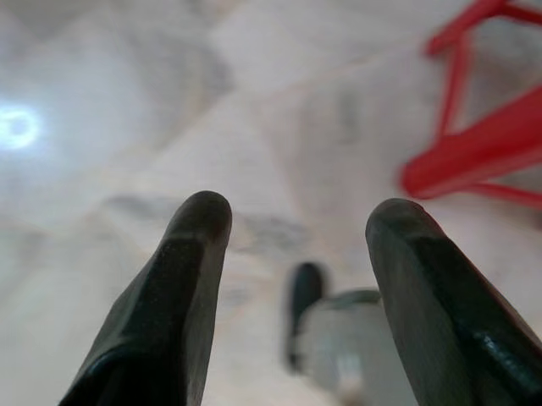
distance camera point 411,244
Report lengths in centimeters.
7.4

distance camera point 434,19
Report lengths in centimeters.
79.8

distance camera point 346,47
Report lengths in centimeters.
78.3

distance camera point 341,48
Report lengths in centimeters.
78.2

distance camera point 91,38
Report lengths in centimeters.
81.3

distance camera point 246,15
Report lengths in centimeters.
78.4

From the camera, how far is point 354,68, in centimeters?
77.3

